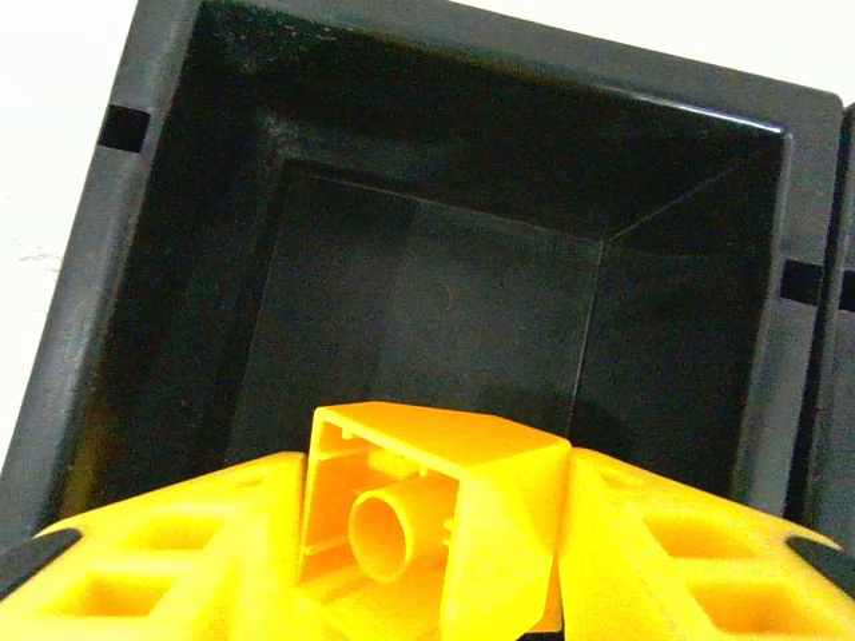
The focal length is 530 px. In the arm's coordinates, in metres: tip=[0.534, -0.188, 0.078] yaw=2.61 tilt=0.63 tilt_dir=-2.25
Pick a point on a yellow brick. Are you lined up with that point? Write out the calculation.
Yellow brick: at (441, 494)
Where the gripper would land if lowered straight down: (430, 481)
Offset right in the image: about 0.001 m
Offset up in the image: about 0.001 m
Image right, in the arm's axes = (cos(yaw), sin(yaw)) = (cos(2.61), sin(2.61)) = (-0.862, 0.507)
Image up, in the arm's axes = (-sin(yaw), cos(yaw)) = (-0.507, -0.862)
Move = offset right * image right + offset up * image up = 0.001 * (-0.862, 0.507) + 0.001 * (-0.507, -0.862) = (-0.001, 0.000) m
New position = tip + move = (0.534, -0.188) + (-0.001, 0.000) = (0.533, -0.188) m
Length of the move = sqrt((-0.001)^2 + 0.000^2) = 0.001 m
Lined up (within 0.02 m)? 0.001 < 0.02, so yes
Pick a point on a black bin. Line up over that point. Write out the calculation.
Black bin: at (441, 307)
Where the gripper would land if lowered straight down: (430, 481)
Offset right in the image: about 0.009 m
Offset up in the image: about 0.040 m
Image right, in the arm's axes = (cos(yaw), sin(yaw)) = (cos(2.61), sin(2.61)) = (-0.862, 0.507)
Image up, in the arm's axes = (-sin(yaw), cos(yaw)) = (-0.507, -0.862)
Move = offset right * image right + offset up * image up = 0.009 * (-0.862, 0.507) + 0.040 * (-0.507, -0.862) = (-0.028, -0.030) m
New position = tip + move = (0.534, -0.188) + (-0.028, -0.030) = (0.506, -0.218) m
Length of the move = sqrt((-0.028)^2 + (-0.030)^2) = 0.041 m
Already lined up (within 0.02 m)? 0.041 >= 0.02, so no
